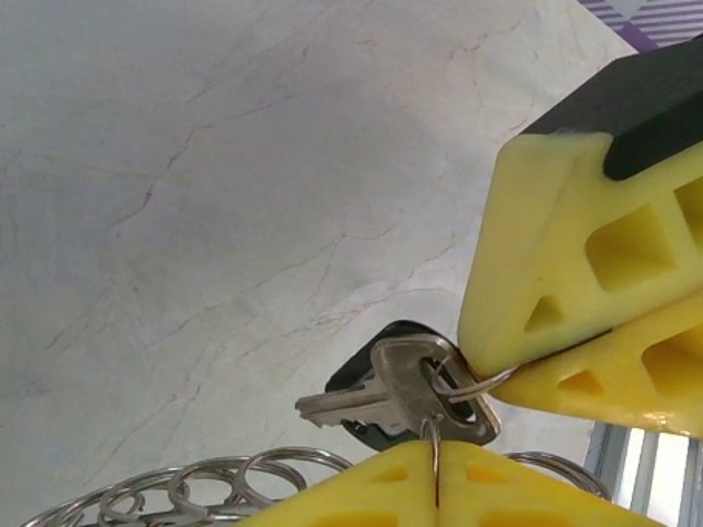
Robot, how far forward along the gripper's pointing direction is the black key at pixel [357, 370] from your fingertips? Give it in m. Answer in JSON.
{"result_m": 0.02}
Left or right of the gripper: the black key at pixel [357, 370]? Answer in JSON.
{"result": "left"}
